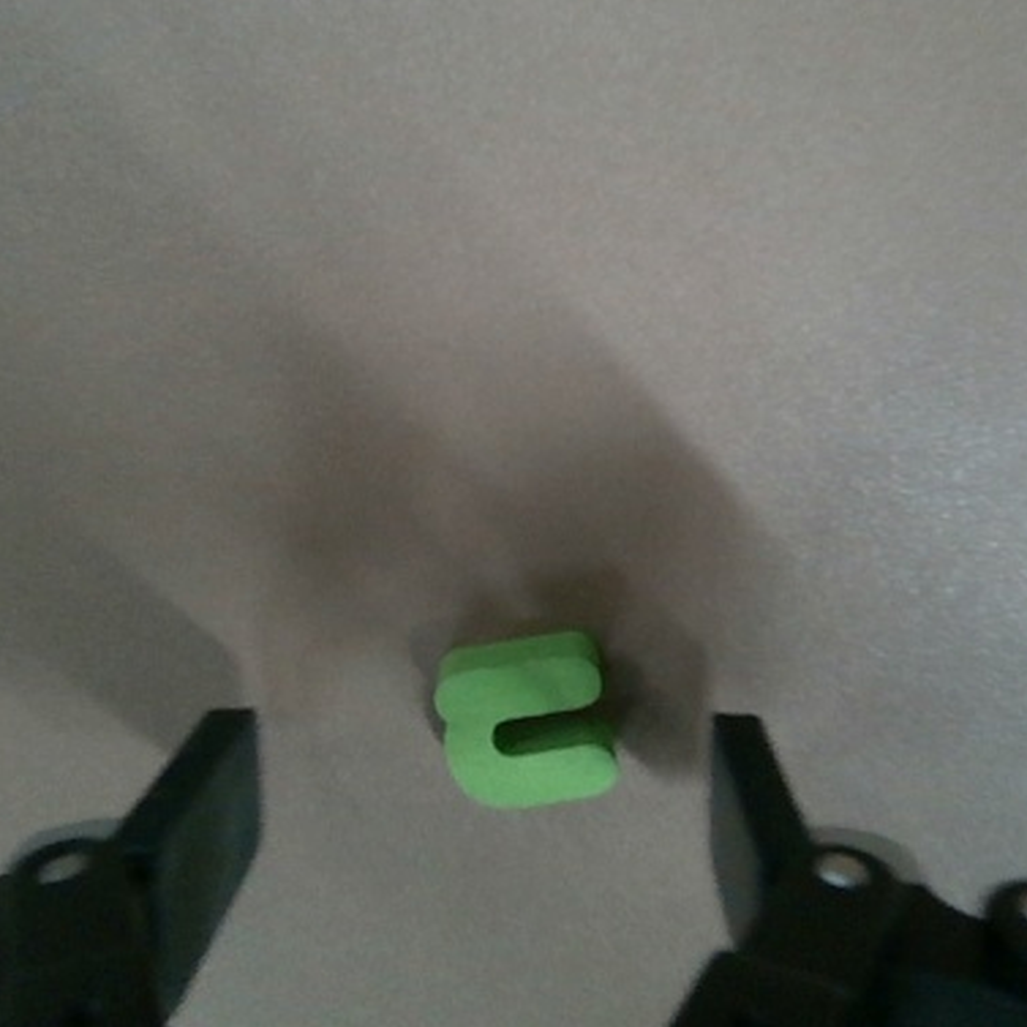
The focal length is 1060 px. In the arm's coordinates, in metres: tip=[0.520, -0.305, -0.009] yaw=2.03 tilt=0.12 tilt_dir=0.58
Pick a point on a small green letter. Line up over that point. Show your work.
Small green letter: at (524, 720)
Spot straight below the gripper: (481, 795)
Offset right in the image ≈ 0.007 m
Offset up in the image ≈ 0.014 m
Image right, in the arm's axes = (cos(yaw), sin(yaw)) = (cos(2.03), sin(2.03)) = (-0.443, 0.896)
Image up, in the arm's axes = (-sin(yaw), cos(yaw)) = (-0.896, -0.443)
Move = offset right × image right + offset up × image up = 0.007 × (-0.443, 0.896) + 0.014 × (-0.896, -0.443) = (-0.016, 0.000) m
Goal = tip + move = (0.520, -0.305) + (-0.016, 0.000) = (0.504, -0.305) m
Distance to move = √((-0.016)² + 0.000²) = 0.016 m
Lined up to begin with (within 0.02 m)? 0.016 < 0.02, so yes
